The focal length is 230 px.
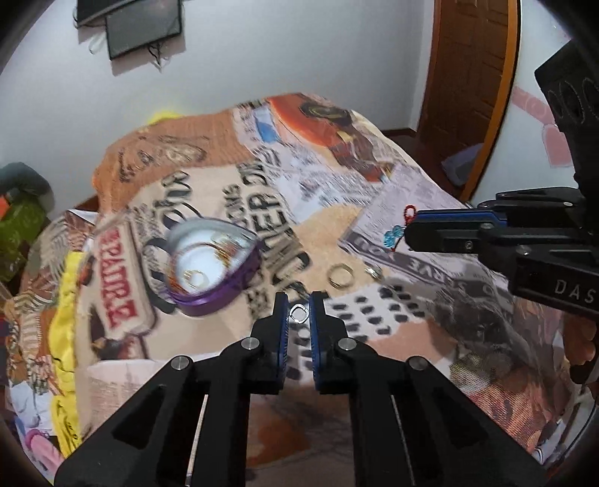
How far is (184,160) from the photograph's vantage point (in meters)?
0.43

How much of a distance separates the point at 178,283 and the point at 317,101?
27.53 inches

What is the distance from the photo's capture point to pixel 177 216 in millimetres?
264

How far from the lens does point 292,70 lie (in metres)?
1.14

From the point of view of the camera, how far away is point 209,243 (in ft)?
0.74

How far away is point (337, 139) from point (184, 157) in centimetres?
38.1

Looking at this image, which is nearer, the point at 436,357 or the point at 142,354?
the point at 436,357

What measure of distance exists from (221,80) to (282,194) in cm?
116.3

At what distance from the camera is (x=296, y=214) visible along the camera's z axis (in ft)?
0.94

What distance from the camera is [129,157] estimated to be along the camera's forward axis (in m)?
0.40

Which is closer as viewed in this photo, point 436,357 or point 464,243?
point 464,243

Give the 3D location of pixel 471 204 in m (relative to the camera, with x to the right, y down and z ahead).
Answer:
(1.001, -0.215, 1.058)

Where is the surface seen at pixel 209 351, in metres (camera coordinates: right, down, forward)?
(-0.074, 0.089, 0.163)

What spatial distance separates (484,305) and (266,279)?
0.668ft

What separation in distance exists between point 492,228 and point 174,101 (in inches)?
55.27

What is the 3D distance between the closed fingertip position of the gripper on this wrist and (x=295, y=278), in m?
0.06

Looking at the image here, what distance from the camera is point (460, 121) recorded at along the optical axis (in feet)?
4.45

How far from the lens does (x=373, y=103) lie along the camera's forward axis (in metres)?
1.57

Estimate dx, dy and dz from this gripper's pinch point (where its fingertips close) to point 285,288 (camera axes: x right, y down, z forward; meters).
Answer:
(-0.011, 0.003, 0.053)

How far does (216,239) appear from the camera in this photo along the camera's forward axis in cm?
23.0

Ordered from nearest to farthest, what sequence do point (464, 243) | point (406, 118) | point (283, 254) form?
point (464, 243) < point (283, 254) < point (406, 118)

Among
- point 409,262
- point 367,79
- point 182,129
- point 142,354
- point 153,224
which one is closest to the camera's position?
point 142,354

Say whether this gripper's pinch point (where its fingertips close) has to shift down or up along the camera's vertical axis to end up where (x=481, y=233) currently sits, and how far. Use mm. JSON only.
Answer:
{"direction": "up", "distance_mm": 38}

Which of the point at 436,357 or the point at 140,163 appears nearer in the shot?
the point at 436,357

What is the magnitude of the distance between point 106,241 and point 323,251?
0.28 metres

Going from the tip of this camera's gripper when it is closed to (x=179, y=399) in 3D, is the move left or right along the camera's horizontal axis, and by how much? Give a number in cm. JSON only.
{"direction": "left", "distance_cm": 3.5}

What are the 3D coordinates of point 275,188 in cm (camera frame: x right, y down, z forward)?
(-3.7, -7.9, 33.4)
